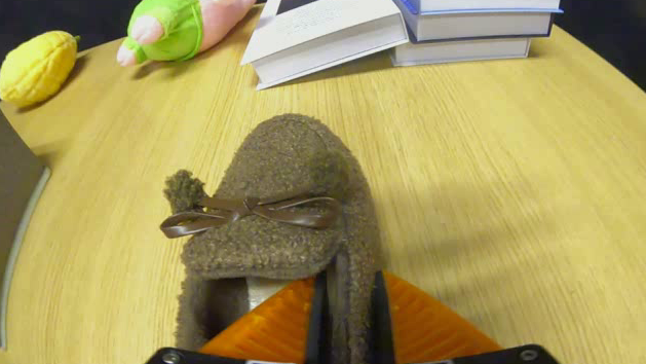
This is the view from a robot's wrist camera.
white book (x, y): x=321, y=23
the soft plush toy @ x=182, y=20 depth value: 33 cm
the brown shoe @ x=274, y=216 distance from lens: 13 cm
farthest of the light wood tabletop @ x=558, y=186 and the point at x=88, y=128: the point at x=88, y=128
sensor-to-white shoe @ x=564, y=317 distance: not in frame
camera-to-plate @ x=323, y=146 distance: not in the image
